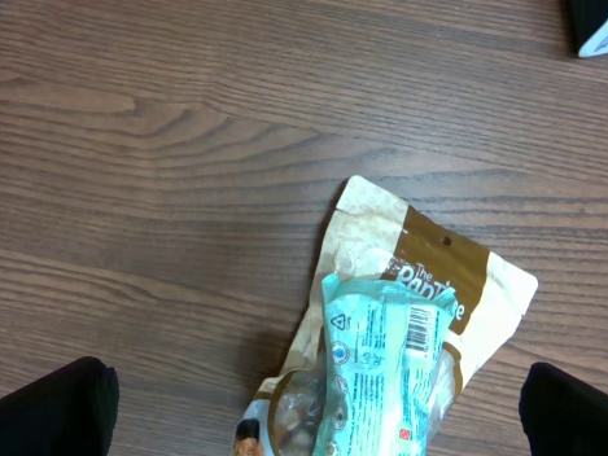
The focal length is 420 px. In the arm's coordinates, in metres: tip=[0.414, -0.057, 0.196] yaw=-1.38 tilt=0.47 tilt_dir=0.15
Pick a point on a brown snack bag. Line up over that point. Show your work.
Brown snack bag: pixel (385, 244)
Where the gripper would land: (304, 286)
Error right in the image ≈ 0.050 m
Error up in the image ≈ 0.030 m
Image right, in the arm's axes = (cos(yaw), sin(yaw)) = (cos(-1.38), sin(-1.38)) = (0.190, -0.982)
Image up, in the arm's axes = (-sin(yaw), cos(yaw)) = (0.982, 0.190)
Move = error right × image right + error up × image up = 0.050 × (0.190, -0.982) + 0.030 × (0.982, 0.190) = (0.039, -0.043) m
Target = tip + move = (0.414, -0.057) + (0.039, -0.043) = (0.453, -0.100) m
Length of the move = √(0.039² + (-0.043)²) = 0.058 m
Lined up before the move (within 0.02 m)? 0.058 ≥ 0.02, so no
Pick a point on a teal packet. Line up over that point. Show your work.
Teal packet: pixel (385, 324)
Where the gripper would land: (304, 286)
Error right in the image ≈ 0.047 m
Error up in the image ≈ -0.016 m
Image right, in the arm's axes = (cos(yaw), sin(yaw)) = (cos(-1.38), sin(-1.38)) = (0.190, -0.982)
Image up, in the arm's axes = (-sin(yaw), cos(yaw)) = (0.982, 0.190)
Move = error right × image right + error up × image up = 0.047 × (0.190, -0.982) + (-0.016) × (0.982, 0.190) = (-0.007, -0.049) m
Target = tip + move = (0.414, -0.057) + (-0.007, -0.049) = (0.407, -0.106) m
Length of the move = √((-0.007)² + (-0.049)²) = 0.049 m
Lined up before the move (within 0.02 m)? 0.049 ≥ 0.02, so no
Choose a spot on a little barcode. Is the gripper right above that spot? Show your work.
Little barcode: pixel (418, 345)
Where the gripper would land: (304, 286)
Error right in the image ≈ 0.064 m
Error up in the image ≈ -0.027 m
Image right, in the arm's axes = (cos(yaw), sin(yaw)) = (cos(-1.38), sin(-1.38)) = (0.190, -0.982)
Image up, in the arm's axes = (-sin(yaw), cos(yaw)) = (0.982, 0.190)
Move = error right × image right + error up × image up = 0.064 × (0.190, -0.982) + (-0.027) × (0.982, 0.190) = (-0.014, -0.068) m
Target = tip + move = (0.414, -0.057) + (-0.014, -0.068) = (0.400, -0.125) m
Length of the move = √((-0.014)² + (-0.068)²) = 0.069 m
Lined up (within 0.02 m)? 0.069 ≥ 0.02, so no
